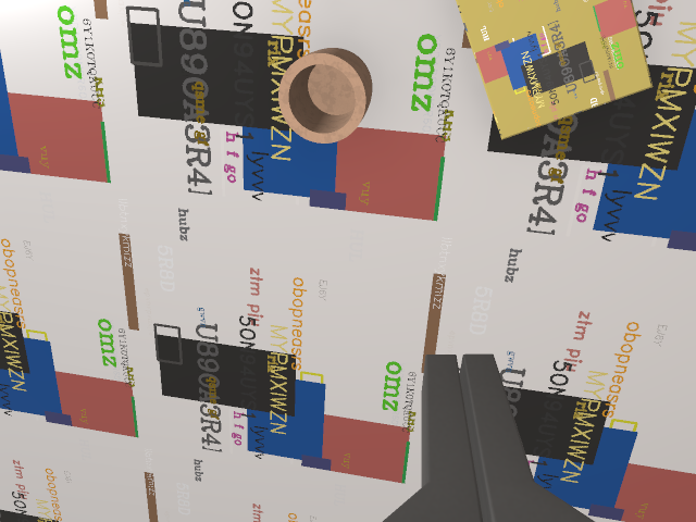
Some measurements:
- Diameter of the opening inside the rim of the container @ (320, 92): 3.1 cm
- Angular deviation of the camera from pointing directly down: 27 deg
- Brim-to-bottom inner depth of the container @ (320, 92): 3.1 cm
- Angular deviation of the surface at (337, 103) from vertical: 90 deg
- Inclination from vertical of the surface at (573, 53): 90 deg
